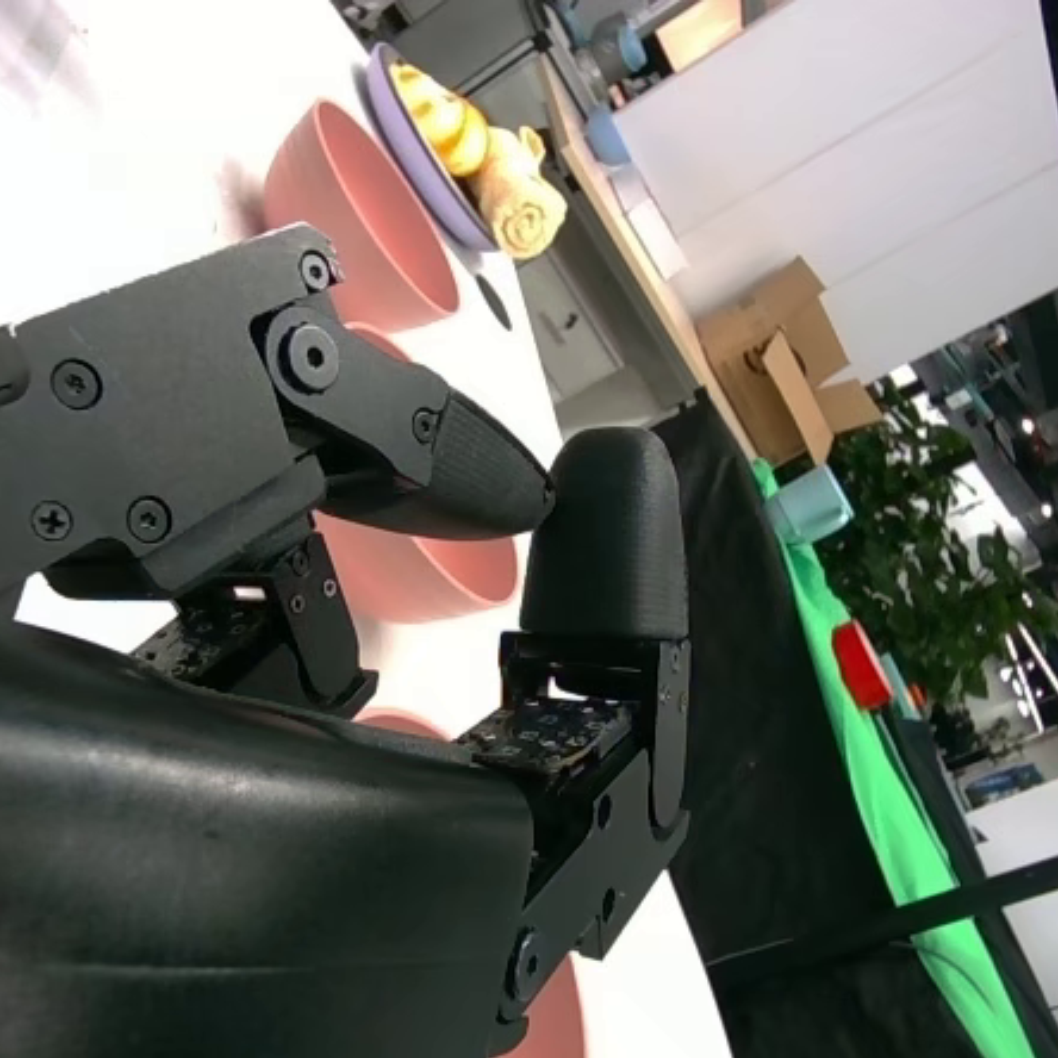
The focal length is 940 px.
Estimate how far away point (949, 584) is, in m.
3.630
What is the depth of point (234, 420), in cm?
8.4
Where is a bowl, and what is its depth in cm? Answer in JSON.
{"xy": [332, 179], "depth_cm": 42.4}
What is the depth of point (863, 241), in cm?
230.1
